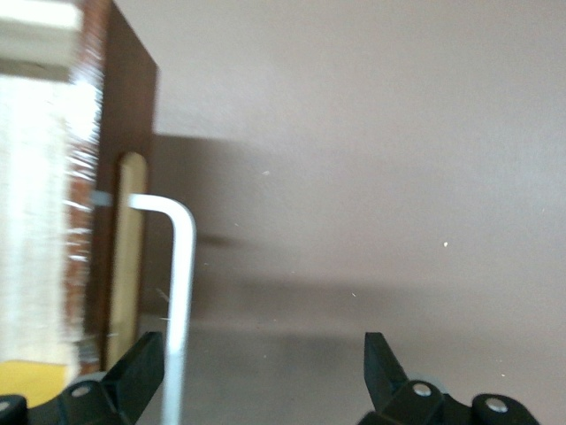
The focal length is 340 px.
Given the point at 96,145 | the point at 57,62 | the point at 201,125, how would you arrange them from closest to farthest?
the point at 96,145, the point at 57,62, the point at 201,125

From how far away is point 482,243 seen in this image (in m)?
0.33

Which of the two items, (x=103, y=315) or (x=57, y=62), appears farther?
(x=57, y=62)

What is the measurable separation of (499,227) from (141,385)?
0.34 m

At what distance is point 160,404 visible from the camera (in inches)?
12.83

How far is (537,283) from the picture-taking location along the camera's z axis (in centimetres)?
33.6

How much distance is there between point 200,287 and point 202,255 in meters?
0.03

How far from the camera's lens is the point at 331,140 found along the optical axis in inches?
12.78

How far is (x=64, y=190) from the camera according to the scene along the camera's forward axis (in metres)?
0.22

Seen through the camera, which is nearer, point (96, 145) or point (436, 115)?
point (96, 145)

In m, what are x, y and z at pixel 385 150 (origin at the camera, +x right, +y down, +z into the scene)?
(0.095, -0.063, 0.327)

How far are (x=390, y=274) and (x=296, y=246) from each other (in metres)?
0.10

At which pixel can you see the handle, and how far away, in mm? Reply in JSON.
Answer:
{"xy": [181, 266], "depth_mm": 177}

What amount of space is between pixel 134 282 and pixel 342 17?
0.969 ft

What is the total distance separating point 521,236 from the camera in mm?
334

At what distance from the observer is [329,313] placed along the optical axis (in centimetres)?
33.1

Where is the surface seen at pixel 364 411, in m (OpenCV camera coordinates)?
(0.078, 0.193, 0.337)

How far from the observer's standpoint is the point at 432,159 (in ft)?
1.08
